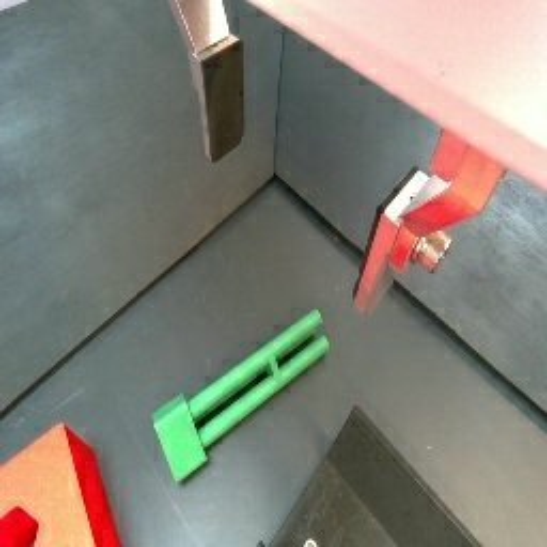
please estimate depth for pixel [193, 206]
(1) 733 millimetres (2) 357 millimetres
(2) 357 millimetres
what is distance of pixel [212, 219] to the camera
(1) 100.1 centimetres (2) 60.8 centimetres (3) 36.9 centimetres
(3) 36.9 centimetres
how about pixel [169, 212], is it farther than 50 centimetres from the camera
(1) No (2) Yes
(1) No
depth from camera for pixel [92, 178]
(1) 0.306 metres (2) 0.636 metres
(1) 0.306 metres
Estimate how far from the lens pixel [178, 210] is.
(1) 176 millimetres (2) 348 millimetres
(2) 348 millimetres
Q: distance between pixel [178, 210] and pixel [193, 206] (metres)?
0.017 metres.
